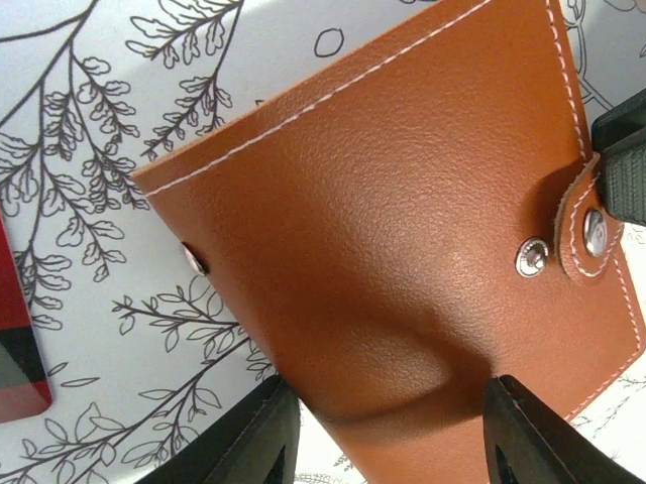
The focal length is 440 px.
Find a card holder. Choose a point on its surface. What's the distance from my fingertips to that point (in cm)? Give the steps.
Where the fingertips would meet: pixel (393, 398), depth ~ 9.5 cm
Card holder: pixel (355, 207), depth ~ 7.3 cm
Ahead = object depth - fingertip depth = 7.3 - 9.5 = -2.2 cm
Right of the fingertips ~ -0.7 cm
Down from the fingertips ~ -4.0 cm
Distance = sqrt(ahead**2 + right**2 + down**2) = sqrt((-2.2)**2 + (-0.7)**2 + (-4.0)**2) = 4.6 cm
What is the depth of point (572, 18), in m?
0.097
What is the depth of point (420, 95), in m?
0.072
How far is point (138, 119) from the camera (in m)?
0.071
